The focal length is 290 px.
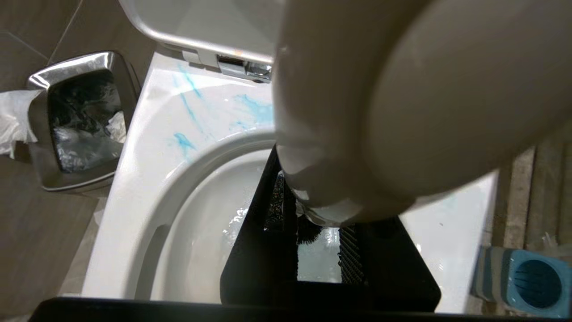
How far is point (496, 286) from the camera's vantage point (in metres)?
0.55

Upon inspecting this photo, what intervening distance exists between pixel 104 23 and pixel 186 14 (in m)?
0.50

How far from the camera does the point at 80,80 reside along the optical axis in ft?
1.72

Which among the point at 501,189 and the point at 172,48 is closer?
the point at 172,48

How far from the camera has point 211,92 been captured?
0.33 metres

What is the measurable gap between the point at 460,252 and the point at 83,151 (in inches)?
23.11

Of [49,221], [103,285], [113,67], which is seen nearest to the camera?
[103,285]

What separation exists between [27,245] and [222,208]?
0.48 meters

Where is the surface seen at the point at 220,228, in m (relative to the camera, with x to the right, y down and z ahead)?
(-0.095, 0.099, 0.416)

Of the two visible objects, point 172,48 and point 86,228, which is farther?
point 86,228

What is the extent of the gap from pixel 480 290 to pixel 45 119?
0.87 meters

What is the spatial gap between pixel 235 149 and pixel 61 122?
38.8 cm

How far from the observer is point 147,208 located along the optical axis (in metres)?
0.30

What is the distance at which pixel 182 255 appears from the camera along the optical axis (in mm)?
376

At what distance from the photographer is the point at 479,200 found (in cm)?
29.7

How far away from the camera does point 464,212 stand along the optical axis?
0.969ft

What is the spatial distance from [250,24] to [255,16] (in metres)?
0.01

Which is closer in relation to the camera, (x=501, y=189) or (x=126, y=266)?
(x=126, y=266)

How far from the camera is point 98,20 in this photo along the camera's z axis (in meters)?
0.61

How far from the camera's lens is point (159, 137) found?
32.3cm

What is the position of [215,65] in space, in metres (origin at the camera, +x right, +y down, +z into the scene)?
(-0.081, -0.107, 0.327)

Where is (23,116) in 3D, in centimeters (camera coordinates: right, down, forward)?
(-41.0, -6.7, 44.7)

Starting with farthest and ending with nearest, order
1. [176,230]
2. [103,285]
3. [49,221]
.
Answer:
[49,221] > [176,230] > [103,285]
